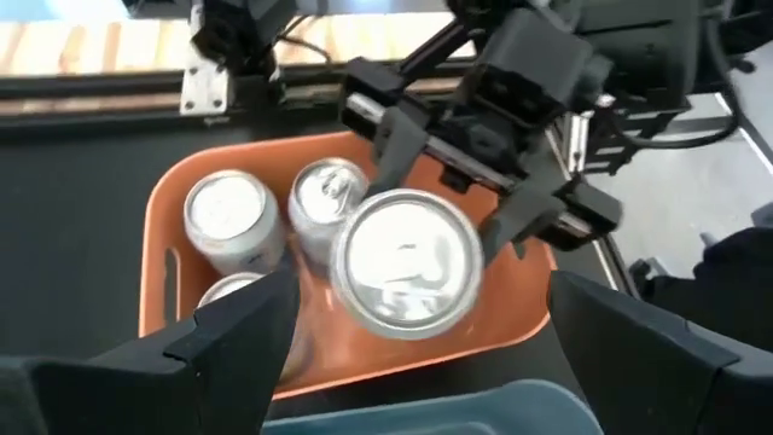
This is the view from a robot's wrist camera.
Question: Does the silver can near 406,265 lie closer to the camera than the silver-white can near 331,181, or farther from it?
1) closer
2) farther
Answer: 1) closer

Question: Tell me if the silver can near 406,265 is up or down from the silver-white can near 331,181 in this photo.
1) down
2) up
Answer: 1) down

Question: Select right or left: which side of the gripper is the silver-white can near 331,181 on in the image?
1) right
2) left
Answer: 2) left

